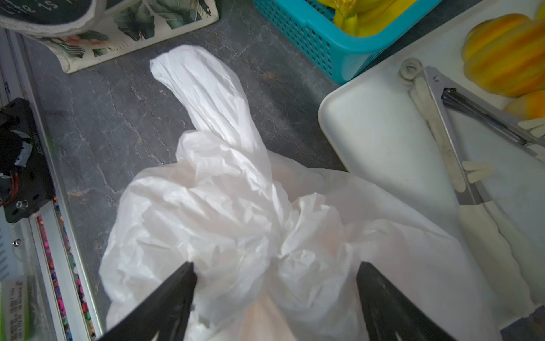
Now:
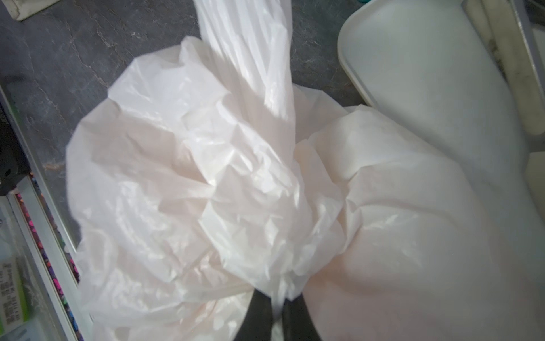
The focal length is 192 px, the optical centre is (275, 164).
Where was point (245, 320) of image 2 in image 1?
moved
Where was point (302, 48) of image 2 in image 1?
[292, 113]
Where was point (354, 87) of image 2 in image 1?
[330, 146]
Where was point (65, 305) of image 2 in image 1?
[66, 326]
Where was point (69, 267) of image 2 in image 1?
[75, 288]
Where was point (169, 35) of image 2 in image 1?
hidden
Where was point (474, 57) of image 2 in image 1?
[418, 130]
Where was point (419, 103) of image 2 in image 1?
[379, 161]
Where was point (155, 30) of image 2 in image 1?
hidden
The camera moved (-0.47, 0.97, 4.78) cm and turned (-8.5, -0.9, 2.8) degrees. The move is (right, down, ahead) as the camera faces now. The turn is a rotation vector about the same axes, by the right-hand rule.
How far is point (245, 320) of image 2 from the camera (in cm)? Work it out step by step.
Match in image 1: it moved, so can't triangulate
Depth ≈ 5.8 cm
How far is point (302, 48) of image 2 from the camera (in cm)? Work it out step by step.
Match in image 1: (292, 113)
Lens distortion: small, but non-square pixels can throw off triangulation
Depth ≈ 20.1 cm
